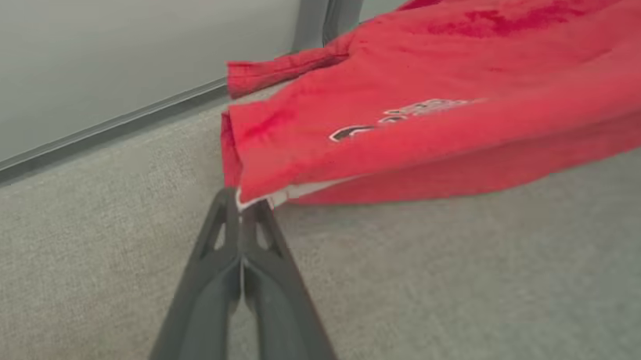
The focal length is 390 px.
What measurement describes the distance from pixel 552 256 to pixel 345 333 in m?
0.122

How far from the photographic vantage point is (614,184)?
0.881 ft

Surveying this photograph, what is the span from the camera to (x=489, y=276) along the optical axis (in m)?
0.222

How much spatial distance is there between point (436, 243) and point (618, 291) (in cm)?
9.3

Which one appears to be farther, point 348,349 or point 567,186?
point 567,186

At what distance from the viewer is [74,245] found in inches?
7.73

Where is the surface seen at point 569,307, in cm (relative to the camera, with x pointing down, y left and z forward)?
(6.3, -12.2, 22.0)

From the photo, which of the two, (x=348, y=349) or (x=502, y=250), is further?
(x=502, y=250)

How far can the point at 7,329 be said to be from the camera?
0.169 meters

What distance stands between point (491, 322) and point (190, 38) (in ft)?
1.237

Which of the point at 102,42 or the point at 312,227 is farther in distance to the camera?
the point at 102,42

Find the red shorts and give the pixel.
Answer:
(491,69)

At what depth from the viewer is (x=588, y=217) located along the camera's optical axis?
0.828 ft

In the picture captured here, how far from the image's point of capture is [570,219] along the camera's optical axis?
0.250 m

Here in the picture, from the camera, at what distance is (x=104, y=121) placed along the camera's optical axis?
445mm

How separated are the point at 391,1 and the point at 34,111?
494 millimetres

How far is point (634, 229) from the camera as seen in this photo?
0.829 ft

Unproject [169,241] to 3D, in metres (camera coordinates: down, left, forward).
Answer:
(0.034, 0.082, 0.204)
